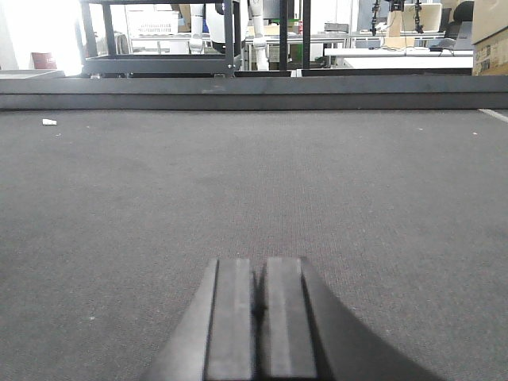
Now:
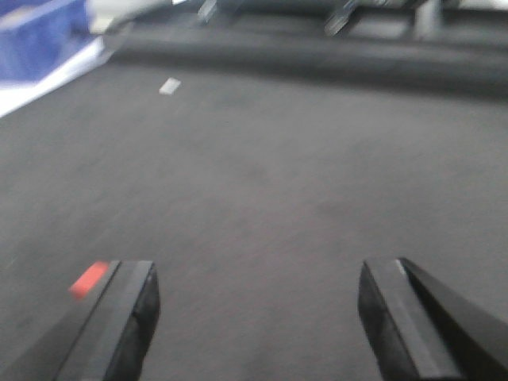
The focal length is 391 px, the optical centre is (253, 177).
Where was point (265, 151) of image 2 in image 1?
[148, 152]
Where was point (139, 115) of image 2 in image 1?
[13, 141]
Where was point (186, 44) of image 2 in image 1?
[68, 86]
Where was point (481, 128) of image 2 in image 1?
[337, 125]
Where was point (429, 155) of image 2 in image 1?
[296, 142]
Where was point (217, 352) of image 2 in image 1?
[87, 283]
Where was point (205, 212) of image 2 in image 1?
[81, 195]
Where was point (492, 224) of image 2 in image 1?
[349, 173]
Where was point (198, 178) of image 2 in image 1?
[76, 174]
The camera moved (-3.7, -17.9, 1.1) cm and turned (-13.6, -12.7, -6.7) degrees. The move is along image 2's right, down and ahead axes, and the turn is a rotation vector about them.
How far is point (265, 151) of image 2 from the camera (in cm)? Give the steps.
Match in image 1: (148, 152)
Lens distortion: small
With the camera's turn undone = (148, 152) rotated by (13.6, 12.7, 6.7) degrees = (244, 50)
Disparity in y = 50 - 151 = -101 px
Pixels from centre = 50 - 177 = -127 px
Depth = (focal length × move down - pixels from centre × move ahead) / disparity = (391 × (-17.9) - (-127) × 1.1) / (-101) = (-6998.9 - (-139.7)) / (-101) = -6859.2 / (-101) = 67.9 cm
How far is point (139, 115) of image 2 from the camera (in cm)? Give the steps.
Match in image 1: (13, 141)
Lens distortion: small
With the camera's turn undone = (13, 141) rotated by (13.6, 12.7, 6.7) degrees = (121, 30)
Disparity in y = 30 - 115 = -85 px
Pixels from centre = 30 - 177 = -147 px
Depth = (focal length × move down - pixels from centre × move ahead) / disparity = (391 × (-17.9) - (-147) × 1.1) / (-85) = (-6998.9 - (-161.7)) / (-85) = -6837.2 / (-85) = 80.4 cm
